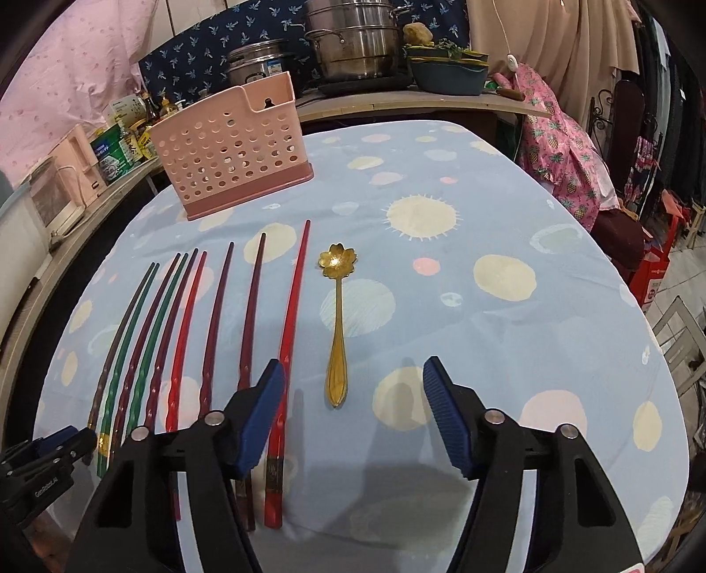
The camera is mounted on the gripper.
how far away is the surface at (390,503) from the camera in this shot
The camera is 3.9 in from the surface at (390,503).
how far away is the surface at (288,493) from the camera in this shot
The camera is 4.2 in from the surface at (288,493).
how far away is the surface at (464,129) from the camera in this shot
The camera is 16.0 in from the surface at (464,129).
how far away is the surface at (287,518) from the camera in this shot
The camera is 3.9 in from the surface at (287,518).
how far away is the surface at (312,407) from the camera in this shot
The camera is 5.4 in from the surface at (312,407).
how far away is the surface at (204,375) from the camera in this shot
The camera is 6.2 in from the surface at (204,375).
